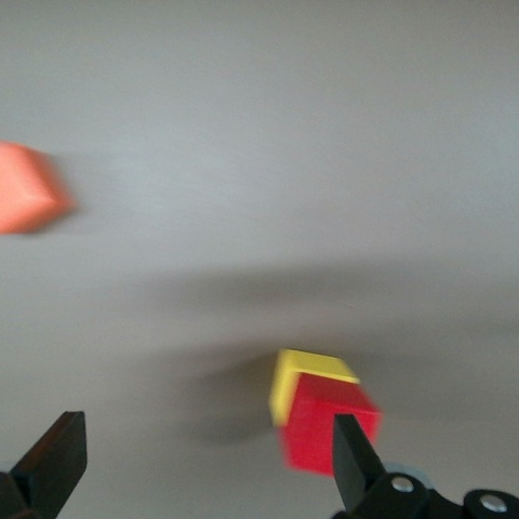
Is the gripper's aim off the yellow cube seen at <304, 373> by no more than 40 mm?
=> no
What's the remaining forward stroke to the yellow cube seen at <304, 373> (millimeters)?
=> 156 mm
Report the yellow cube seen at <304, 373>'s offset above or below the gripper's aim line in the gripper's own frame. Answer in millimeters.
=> 36 mm down
